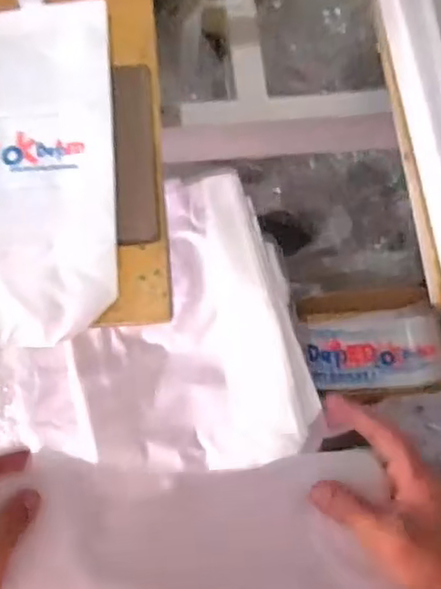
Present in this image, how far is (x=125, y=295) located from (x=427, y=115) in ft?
1.207

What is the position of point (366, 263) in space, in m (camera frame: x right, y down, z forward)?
(0.294, -0.057, 1.266)

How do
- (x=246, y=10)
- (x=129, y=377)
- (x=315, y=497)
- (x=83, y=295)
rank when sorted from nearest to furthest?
(x=315, y=497) → (x=83, y=295) → (x=129, y=377) → (x=246, y=10)

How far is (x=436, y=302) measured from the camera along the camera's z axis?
66.4 cm

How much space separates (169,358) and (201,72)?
490 mm

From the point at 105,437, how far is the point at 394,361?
1.789ft

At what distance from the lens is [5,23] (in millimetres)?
724

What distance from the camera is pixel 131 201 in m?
0.650

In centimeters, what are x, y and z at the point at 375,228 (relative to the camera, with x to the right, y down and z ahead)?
(30.2, -12.5, 123.2)

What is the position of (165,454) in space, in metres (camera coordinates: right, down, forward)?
(-0.076, 0.221, 0.792)

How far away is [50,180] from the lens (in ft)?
2.132

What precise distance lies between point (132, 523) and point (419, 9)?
2.088 feet

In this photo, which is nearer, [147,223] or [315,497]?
[315,497]

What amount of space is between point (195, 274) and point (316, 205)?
1.507 feet

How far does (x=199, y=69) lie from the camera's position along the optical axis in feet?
3.312

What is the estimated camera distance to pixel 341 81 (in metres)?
1.215

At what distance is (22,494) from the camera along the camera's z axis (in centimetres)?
37.8

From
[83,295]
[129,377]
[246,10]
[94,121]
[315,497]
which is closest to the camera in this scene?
[315,497]

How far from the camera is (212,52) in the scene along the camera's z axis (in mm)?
1030

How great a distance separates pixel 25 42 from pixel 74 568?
60.5cm

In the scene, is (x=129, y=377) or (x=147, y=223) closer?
(x=147, y=223)

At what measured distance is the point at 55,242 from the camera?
628 millimetres

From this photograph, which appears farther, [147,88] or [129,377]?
[129,377]
